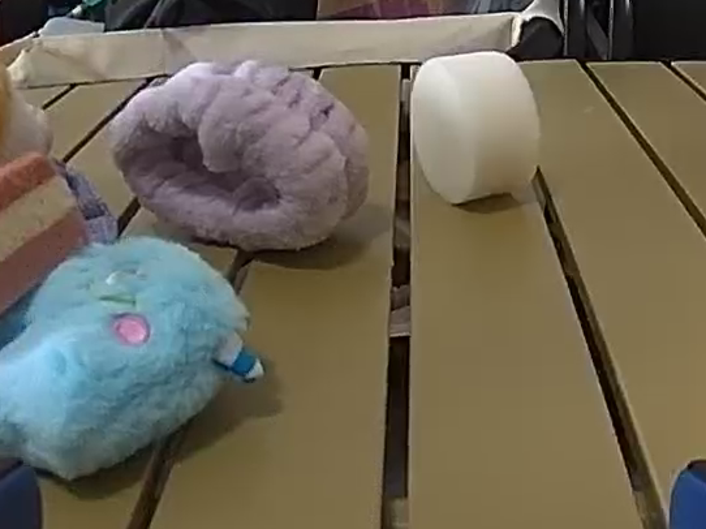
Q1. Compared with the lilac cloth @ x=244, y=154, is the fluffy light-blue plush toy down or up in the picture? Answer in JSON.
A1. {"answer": "down"}

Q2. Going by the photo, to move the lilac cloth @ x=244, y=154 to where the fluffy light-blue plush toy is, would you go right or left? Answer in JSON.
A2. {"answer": "left"}

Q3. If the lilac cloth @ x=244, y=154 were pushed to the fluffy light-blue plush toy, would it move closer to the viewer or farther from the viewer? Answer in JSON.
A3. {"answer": "closer"}

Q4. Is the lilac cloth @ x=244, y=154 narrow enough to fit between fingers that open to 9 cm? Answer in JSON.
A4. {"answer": true}

